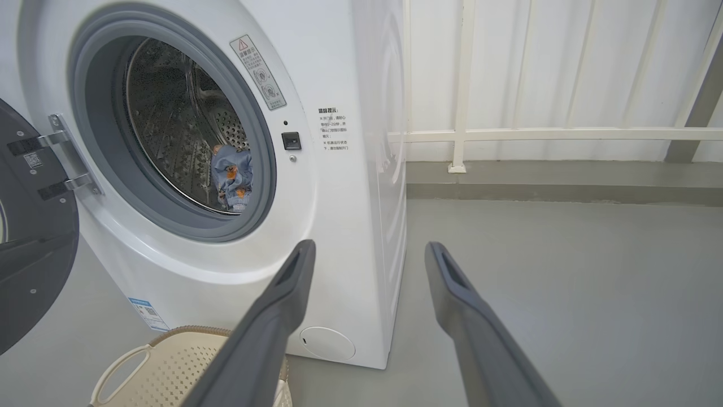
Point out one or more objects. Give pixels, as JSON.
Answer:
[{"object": "washing machine door", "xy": [34, 237]}]

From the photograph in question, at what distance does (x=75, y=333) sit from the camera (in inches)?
26.36

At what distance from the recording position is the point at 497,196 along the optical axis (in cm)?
100.2

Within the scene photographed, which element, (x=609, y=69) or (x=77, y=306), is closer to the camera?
(x=77, y=306)

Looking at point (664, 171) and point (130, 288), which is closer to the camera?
point (130, 288)

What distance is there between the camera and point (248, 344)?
0.061m

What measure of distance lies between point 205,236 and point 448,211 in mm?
765

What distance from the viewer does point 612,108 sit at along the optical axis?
94.7 cm

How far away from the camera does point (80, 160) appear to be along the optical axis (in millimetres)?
424

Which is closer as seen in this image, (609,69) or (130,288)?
(130,288)

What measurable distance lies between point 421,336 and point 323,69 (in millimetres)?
538

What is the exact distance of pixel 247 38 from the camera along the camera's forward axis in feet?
0.932

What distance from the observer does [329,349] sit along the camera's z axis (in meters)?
0.502

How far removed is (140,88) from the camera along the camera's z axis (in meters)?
0.475

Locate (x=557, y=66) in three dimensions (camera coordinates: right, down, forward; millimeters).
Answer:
(670, -470, 910)

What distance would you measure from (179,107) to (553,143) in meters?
1.268

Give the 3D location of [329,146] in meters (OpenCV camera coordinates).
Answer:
(-0.034, -0.064, 0.306)

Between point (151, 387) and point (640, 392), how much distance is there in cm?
84.6
